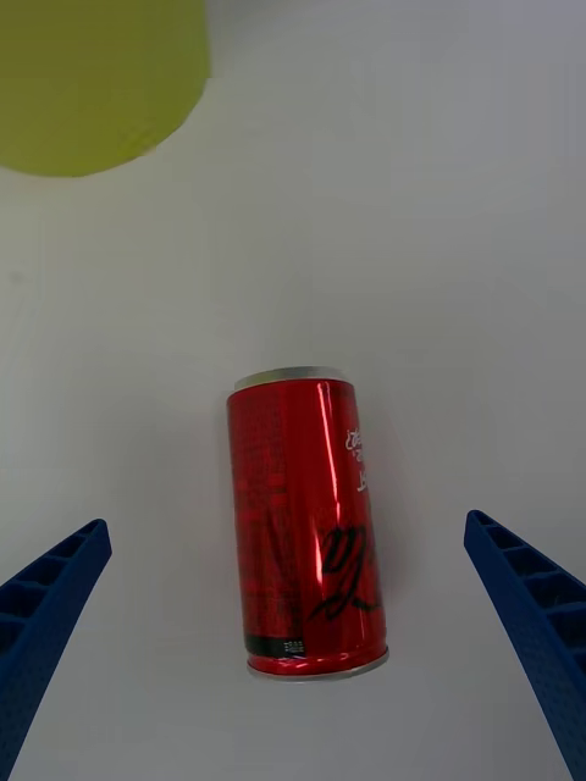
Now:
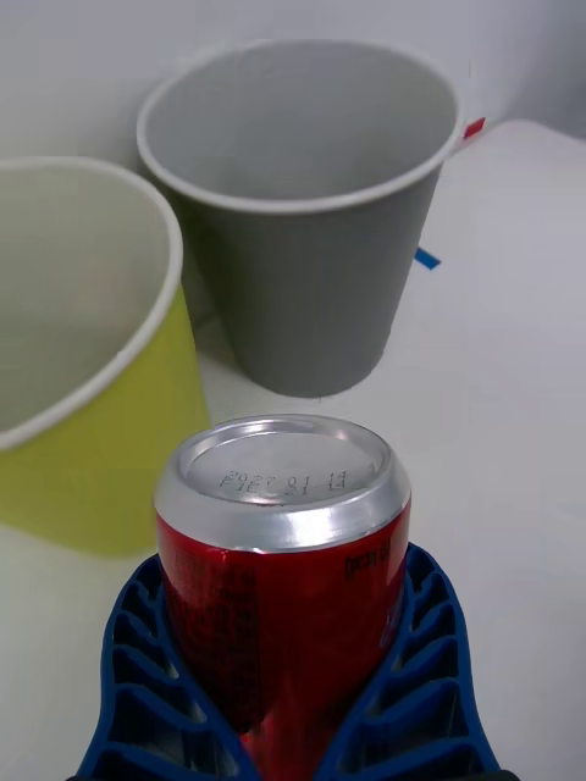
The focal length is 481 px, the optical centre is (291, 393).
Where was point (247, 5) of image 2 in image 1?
out of view
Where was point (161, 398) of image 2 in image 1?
out of view
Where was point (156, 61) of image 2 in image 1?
out of view
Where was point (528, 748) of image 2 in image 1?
out of view
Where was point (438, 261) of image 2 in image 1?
out of view
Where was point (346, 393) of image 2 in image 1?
out of view
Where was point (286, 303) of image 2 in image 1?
out of view
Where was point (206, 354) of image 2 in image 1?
out of view
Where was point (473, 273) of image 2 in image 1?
out of view
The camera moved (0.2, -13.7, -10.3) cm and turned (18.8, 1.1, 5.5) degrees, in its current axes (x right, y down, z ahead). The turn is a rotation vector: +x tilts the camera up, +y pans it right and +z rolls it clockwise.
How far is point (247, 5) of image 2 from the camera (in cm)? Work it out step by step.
Match in image 1: out of view, so can't triangulate
Estimated depth ≈ 34.3 cm
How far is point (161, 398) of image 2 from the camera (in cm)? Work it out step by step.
Match in image 1: out of view, so can't triangulate
Estimated depth ≈ 25.1 cm
